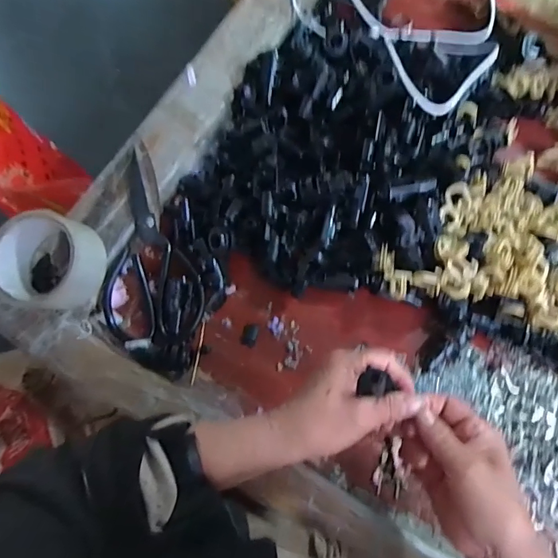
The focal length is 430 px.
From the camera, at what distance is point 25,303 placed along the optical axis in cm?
40.7

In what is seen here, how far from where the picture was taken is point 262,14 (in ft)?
1.695

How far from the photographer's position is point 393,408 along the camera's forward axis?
312 mm

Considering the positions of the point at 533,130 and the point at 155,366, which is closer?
the point at 155,366

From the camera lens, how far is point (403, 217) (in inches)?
16.26

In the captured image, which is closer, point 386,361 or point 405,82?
point 386,361

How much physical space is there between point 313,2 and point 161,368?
474 mm

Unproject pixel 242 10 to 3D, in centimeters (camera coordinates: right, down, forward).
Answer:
(-4.4, -32.8, 51.6)

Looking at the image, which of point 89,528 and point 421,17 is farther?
point 421,17

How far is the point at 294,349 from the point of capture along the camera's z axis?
431 mm

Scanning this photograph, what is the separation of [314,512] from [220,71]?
1.517 ft

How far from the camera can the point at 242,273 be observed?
460mm

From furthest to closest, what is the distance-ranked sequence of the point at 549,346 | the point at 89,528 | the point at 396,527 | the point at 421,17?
1. the point at 421,17
2. the point at 549,346
3. the point at 396,527
4. the point at 89,528

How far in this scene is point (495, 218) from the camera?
16.45 inches

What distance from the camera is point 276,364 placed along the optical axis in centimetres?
43.0

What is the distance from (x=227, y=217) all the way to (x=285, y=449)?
0.753 ft

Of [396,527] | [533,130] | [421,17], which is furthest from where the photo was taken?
[421,17]

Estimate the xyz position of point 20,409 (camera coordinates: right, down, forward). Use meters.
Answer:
(-0.424, 0.214, 0.738)

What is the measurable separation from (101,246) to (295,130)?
229 mm

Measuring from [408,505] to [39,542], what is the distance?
28.6 cm

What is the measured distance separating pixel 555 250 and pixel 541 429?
16.9cm

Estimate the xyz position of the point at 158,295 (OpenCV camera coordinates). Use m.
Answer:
(-0.120, 0.016, 0.440)

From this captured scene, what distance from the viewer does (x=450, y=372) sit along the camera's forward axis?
16.22 inches
